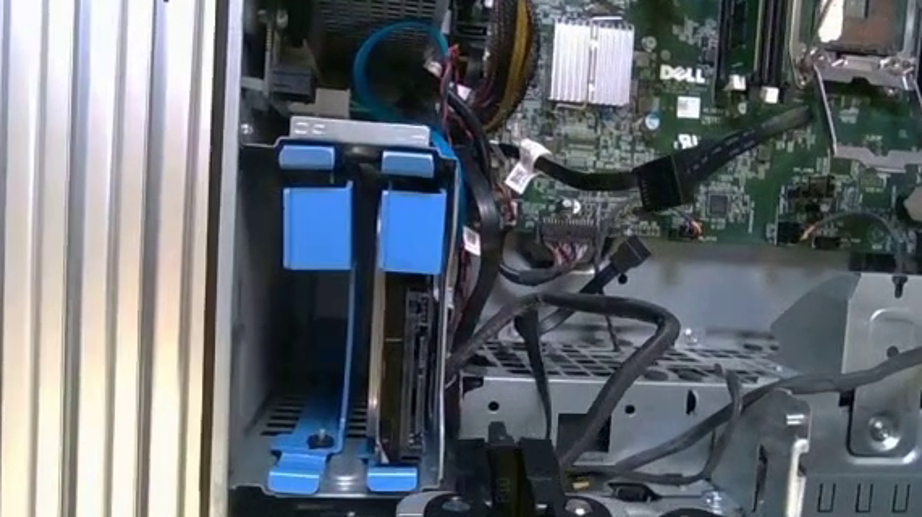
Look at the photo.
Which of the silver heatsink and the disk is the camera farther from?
The silver heatsink is the farther one.
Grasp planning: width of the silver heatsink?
Around 4.3 cm, I'd say.
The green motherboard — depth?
The green motherboard sits about 35.0 cm away.
